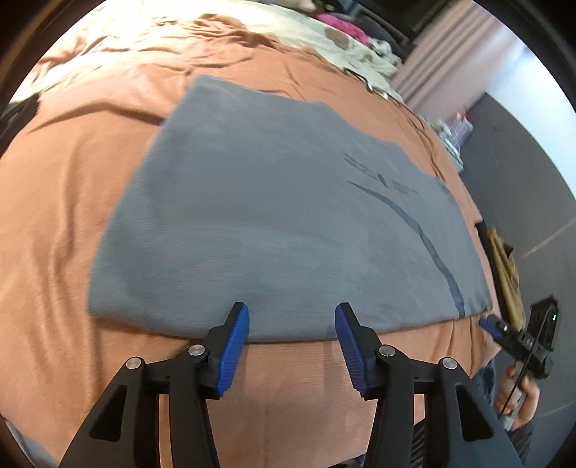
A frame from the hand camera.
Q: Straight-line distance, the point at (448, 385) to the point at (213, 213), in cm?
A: approximately 15.5 cm
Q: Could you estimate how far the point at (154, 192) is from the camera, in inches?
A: approximately 4.9 in
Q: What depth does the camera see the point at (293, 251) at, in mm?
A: approximately 154 mm
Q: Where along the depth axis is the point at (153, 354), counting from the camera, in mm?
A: approximately 92 mm
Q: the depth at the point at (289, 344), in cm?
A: approximately 13.3 cm
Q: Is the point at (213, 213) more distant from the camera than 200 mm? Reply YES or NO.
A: NO
